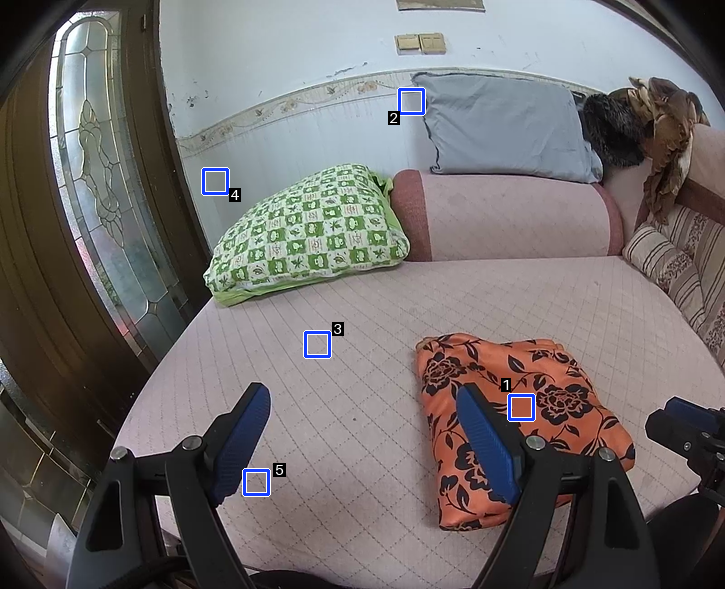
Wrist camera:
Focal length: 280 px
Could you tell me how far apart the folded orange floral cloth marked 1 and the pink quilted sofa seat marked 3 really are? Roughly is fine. 36cm
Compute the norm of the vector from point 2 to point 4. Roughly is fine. 87cm
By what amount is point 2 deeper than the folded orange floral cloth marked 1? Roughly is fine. 47cm
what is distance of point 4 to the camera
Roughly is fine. 101cm
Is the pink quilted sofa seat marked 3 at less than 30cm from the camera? no
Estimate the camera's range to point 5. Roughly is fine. 29cm
